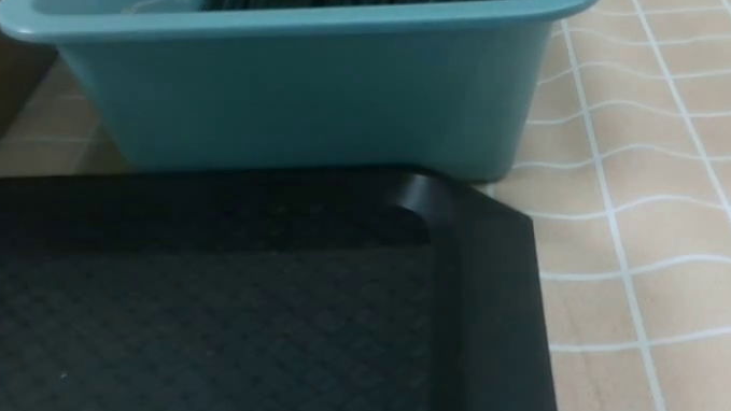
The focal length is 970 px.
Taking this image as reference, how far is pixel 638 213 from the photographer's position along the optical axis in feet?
1.295

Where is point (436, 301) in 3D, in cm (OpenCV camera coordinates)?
(2.6, 3.5, 35.3)

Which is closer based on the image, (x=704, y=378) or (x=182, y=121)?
(x=704, y=378)

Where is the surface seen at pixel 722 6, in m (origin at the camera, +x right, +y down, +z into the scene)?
(0.199, -0.111, 0.548)

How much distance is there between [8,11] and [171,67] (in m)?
0.064

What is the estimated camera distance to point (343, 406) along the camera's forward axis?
313mm

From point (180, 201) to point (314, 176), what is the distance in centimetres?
5.6

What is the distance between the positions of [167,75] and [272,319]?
0.102 metres

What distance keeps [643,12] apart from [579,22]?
0.038 metres

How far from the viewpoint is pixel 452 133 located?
40.3 cm

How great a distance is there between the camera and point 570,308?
1.148ft

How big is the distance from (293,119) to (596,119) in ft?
0.494

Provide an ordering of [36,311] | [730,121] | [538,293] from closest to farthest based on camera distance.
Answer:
1. [538,293]
2. [36,311]
3. [730,121]

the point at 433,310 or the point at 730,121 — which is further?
the point at 730,121

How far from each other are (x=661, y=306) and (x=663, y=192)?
7.5 centimetres

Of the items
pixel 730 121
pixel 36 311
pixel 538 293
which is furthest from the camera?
pixel 730 121

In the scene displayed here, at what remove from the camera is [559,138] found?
1.465 feet

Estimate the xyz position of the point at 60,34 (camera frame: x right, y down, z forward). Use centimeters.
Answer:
(-10.8, -6.0, 36.0)

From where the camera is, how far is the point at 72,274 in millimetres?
382

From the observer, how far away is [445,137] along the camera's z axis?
404 mm

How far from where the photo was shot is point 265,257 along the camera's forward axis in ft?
1.258

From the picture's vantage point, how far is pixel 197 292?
36.8 centimetres
